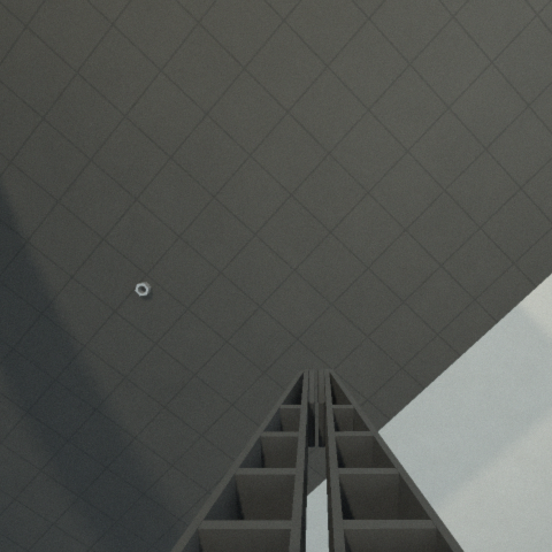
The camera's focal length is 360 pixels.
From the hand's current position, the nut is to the left.
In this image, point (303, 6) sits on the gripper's left.
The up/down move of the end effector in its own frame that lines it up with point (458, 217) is 34 millimeters up.
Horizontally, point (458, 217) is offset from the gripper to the right.
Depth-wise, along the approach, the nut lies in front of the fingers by 272 millimeters.
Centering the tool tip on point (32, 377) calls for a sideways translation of 324 millimeters left.
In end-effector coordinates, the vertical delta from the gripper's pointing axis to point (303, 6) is 230 millimeters up.
